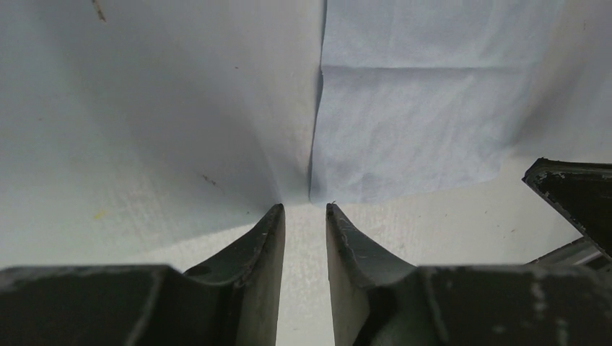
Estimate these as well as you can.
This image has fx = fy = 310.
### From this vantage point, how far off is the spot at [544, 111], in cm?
20.2 centimeters

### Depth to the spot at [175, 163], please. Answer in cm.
12.3 centimeters

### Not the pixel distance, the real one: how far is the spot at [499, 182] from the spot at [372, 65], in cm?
14.4 centimeters

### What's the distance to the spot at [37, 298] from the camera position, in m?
0.031 meters

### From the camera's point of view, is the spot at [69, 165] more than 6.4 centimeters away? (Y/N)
Y

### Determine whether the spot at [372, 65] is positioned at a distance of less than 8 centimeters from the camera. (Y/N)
N

